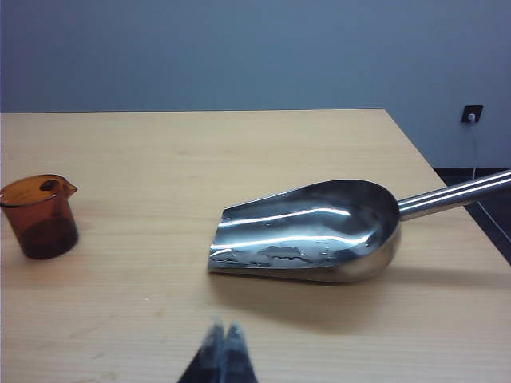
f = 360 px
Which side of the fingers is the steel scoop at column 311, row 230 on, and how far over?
right: 5.3 cm
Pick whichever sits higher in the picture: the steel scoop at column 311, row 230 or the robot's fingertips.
the steel scoop at column 311, row 230
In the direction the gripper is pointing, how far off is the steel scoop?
about 20.8 cm
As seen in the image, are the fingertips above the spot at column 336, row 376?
yes
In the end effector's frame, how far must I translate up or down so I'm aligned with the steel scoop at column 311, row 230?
down: 12.7 cm
